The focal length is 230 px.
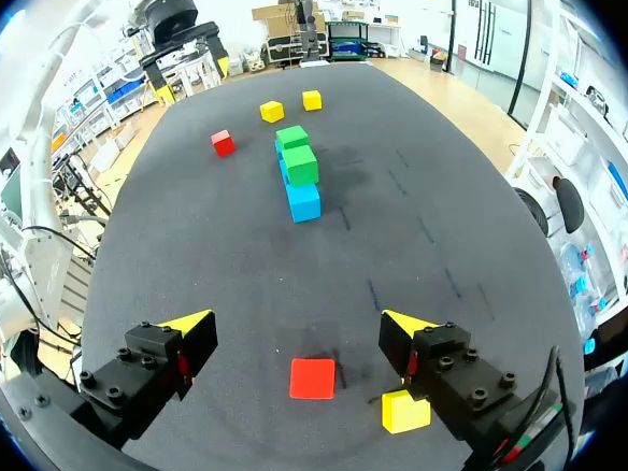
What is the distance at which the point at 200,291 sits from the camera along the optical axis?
0.206 meters

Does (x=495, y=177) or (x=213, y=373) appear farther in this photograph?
(x=495, y=177)

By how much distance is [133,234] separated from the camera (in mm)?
256

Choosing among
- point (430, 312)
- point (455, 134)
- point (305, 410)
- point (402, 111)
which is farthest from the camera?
point (402, 111)

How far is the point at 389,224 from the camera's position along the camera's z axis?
0.236m

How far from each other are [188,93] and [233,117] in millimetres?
2619

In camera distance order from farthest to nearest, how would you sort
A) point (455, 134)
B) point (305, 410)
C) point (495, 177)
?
point (455, 134) → point (495, 177) → point (305, 410)

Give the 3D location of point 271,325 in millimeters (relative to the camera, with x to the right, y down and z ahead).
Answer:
(-37, 79, 186)

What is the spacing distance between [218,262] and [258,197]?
95 mm

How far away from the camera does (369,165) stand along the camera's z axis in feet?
0.951

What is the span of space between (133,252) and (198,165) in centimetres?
17.3

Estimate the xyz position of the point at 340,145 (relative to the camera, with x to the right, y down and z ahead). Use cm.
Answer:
(4.0, -13.3, 31.8)

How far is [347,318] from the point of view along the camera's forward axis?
0.185 meters

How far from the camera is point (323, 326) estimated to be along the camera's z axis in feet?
0.602

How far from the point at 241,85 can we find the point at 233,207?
1.625 feet

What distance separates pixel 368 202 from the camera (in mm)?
254

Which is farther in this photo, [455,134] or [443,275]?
[455,134]

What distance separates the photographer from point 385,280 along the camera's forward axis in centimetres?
20.2

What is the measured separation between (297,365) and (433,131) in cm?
40.8

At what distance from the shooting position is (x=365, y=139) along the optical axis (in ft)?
1.068

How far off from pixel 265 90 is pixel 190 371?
590mm

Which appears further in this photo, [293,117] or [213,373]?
[293,117]

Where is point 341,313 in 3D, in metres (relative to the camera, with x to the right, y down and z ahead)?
(0.024, 0.068, 0.189)
